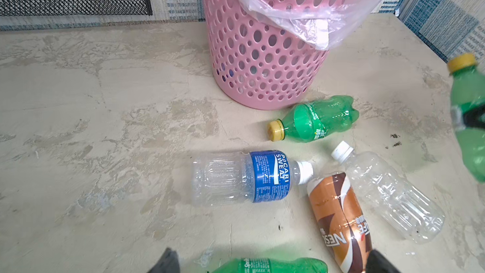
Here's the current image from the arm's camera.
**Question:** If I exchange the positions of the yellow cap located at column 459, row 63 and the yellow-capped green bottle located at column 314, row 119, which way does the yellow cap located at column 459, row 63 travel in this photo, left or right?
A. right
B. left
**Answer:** B

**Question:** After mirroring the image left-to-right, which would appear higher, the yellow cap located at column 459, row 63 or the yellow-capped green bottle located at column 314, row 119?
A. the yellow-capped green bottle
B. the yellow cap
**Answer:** B

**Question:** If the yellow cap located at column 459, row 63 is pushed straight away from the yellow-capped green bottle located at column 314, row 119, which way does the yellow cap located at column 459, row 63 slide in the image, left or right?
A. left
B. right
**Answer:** B

